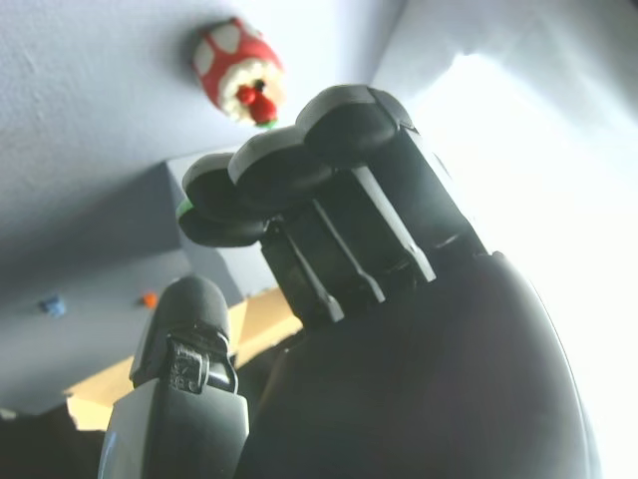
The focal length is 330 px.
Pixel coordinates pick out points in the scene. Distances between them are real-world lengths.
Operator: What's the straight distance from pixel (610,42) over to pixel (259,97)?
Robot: About 26.9 cm
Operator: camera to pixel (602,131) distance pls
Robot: About 23.6 cm
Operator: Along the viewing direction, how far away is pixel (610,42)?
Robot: About 23.7 cm
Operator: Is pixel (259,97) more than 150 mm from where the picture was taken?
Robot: Yes
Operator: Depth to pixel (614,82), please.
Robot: About 23.1 cm
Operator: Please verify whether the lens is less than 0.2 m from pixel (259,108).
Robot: No
